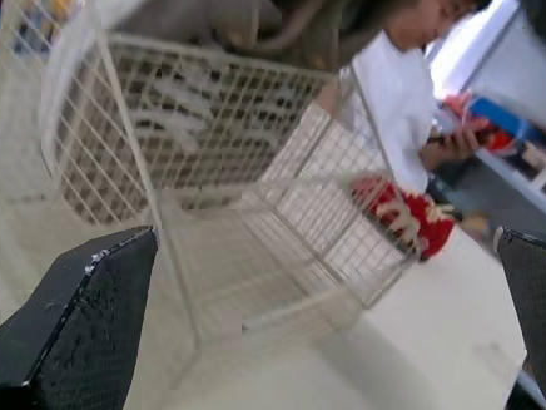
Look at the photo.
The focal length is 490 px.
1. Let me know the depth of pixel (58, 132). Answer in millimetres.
I'd estimate 304 millimetres.
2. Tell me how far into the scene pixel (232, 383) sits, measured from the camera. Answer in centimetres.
That's 34.5 centimetres.
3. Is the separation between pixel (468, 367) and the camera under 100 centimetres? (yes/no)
yes
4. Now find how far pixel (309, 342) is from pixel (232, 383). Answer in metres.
Around 0.097 metres, point to point.
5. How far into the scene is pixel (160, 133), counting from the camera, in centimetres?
It's 32.0 centimetres away.
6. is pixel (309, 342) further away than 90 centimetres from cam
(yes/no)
no
